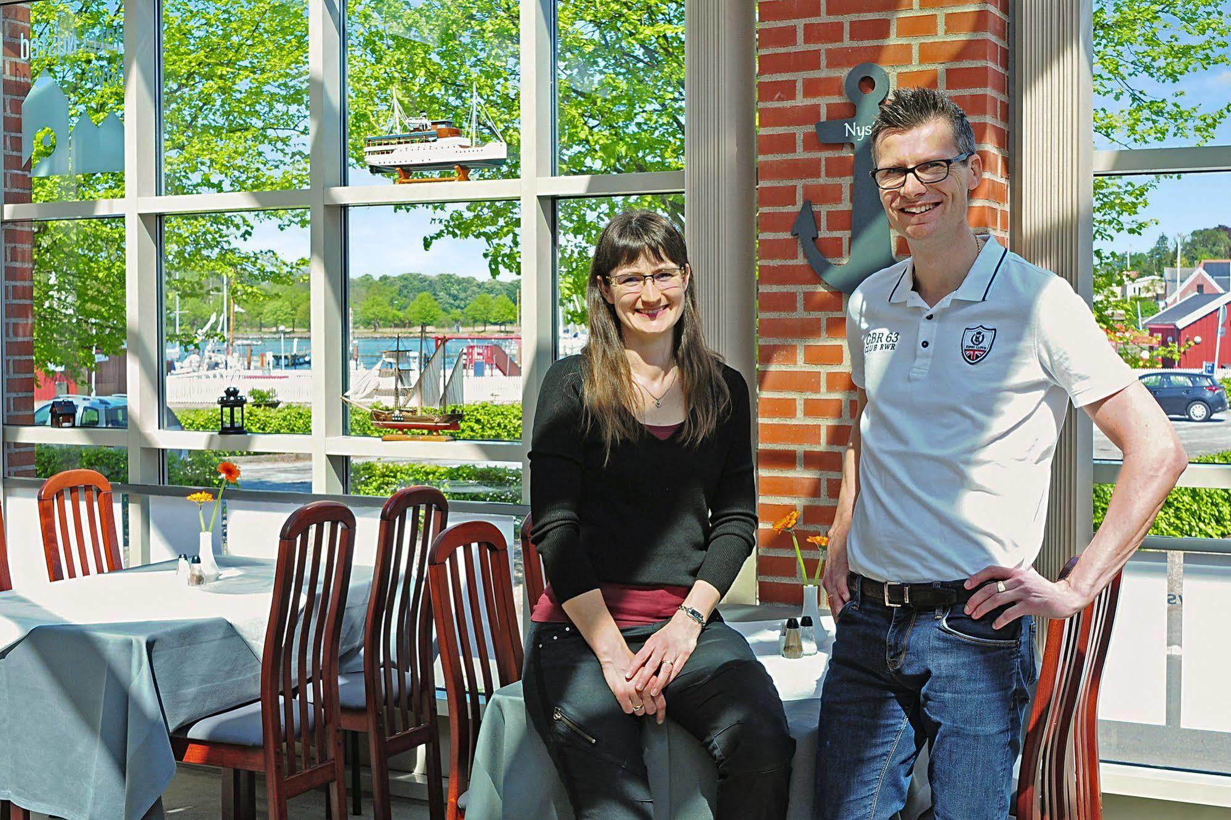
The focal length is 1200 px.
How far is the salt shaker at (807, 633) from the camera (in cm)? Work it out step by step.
Endpoints: (803, 616), (811, 655)
Real span ≈ 9.3 cm
Apparent span = √((811 − 803)² + (655 − 616)²) = 40 px
Depth = focal length × real span / apparent span = 1200 × 9.3 / 40 = 279.0 cm
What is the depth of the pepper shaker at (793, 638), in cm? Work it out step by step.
Endpoints: (792, 617), (792, 658)
Real span ≈ 9.5 cm
Apparent span = 658 − 617 = 41 px
Depth = focal length × real span / apparent span = 1200 × 9.5 / 41 = 278.0 cm
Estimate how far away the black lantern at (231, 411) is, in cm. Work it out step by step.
Endpoints: (231, 386), (231, 434)
Real span ≈ 19.5 cm
Apparent span = 434 − 386 = 48 px
Depth = focal length × real span / apparent span = 1200 × 19.5 / 48 = 487.5 cm
